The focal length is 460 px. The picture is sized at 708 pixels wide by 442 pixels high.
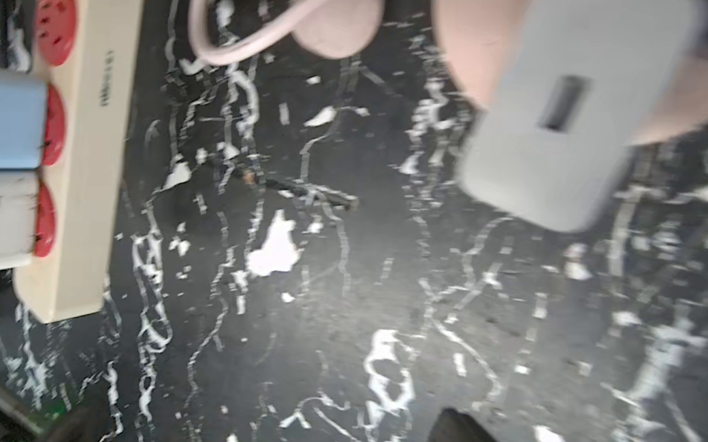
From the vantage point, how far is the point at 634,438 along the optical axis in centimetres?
21.9

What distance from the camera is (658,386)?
0.211m

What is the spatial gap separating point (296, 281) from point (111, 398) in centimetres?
20.0

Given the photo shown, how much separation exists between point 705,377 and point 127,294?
0.991ft

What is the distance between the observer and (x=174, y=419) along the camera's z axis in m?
0.315

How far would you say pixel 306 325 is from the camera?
0.848ft

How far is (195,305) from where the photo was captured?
28.3cm

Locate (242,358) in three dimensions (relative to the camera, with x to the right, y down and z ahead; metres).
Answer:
(-0.071, 0.078, 0.280)

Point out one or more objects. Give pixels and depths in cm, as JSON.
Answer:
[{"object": "white charger", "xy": [572, 97], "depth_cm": 11.4}]

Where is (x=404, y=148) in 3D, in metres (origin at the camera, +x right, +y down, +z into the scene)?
(0.021, -0.032, 0.216)

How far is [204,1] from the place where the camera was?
0.681 ft

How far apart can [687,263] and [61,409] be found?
0.426 m

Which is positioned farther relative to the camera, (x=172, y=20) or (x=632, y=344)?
(x=172, y=20)

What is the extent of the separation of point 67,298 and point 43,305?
0.012 meters

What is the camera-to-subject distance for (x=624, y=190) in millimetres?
195

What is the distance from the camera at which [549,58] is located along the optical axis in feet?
0.374

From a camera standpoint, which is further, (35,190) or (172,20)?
(172,20)

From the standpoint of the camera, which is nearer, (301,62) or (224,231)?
(301,62)
